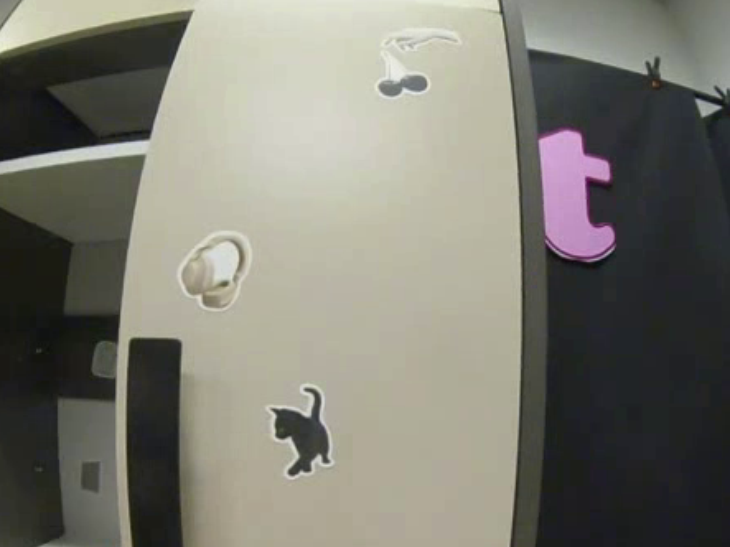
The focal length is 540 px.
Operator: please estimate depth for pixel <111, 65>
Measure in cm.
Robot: Roughly 45.7cm from the viewpoint.
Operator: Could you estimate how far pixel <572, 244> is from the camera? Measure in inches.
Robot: It's about 28.9in away.
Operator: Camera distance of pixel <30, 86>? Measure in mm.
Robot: I'd estimate 454mm.
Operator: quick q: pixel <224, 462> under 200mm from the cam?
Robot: no
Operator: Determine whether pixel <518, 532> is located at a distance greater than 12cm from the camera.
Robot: yes
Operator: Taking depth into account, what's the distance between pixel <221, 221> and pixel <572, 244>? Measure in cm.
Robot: It's about 58.2cm.
